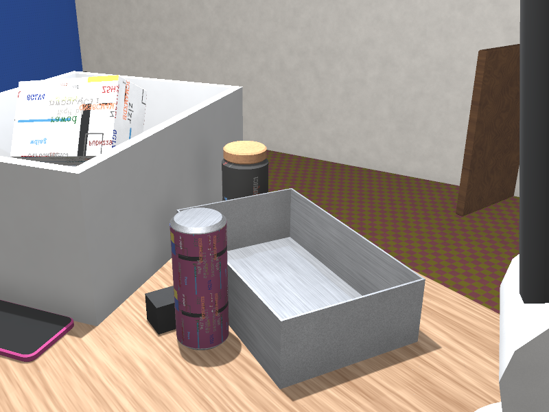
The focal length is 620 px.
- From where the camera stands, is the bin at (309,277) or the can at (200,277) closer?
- Should be the can.
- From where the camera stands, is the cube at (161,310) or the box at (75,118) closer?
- Should be the cube.
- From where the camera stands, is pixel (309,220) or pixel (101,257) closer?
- Should be pixel (101,257).
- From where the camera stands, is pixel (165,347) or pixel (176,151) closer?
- Should be pixel (165,347).
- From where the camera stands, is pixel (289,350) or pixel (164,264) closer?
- Should be pixel (289,350).
